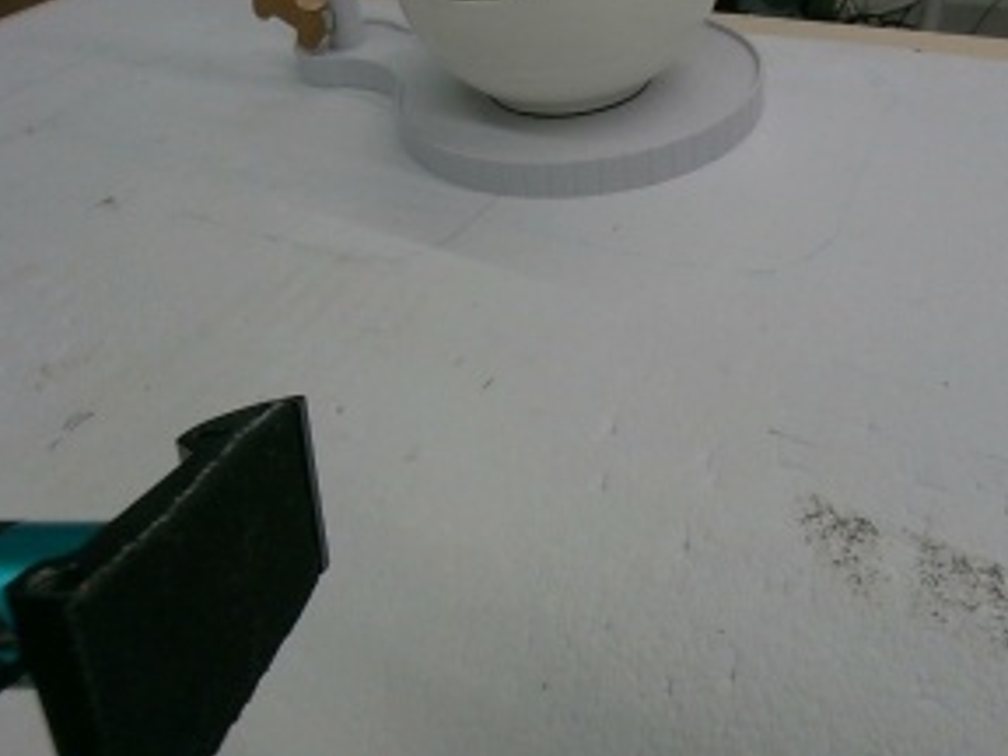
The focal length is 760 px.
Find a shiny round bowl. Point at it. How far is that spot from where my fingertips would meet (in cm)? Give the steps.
Where the fingertips would meet: at (657, 439), depth ≈ 11.2 cm
Shiny round bowl: at (558, 43), depth ≈ 27.5 cm
Forward = object depth - fingertip depth = 27.5 - 11.2 = 16.3 cm
Right of the fingertips ≈ -2.3 cm
Down from the fingertips ≈ -13.3 cm
Distance = sqrt(forward^2 + right^2 + down^2) = sqrt(16.3^2 + (-2.3)^2 + (-13.3)^2) = 21.2 cm
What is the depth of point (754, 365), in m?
0.23
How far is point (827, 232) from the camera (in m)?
0.27
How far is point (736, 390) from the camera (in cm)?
21.8
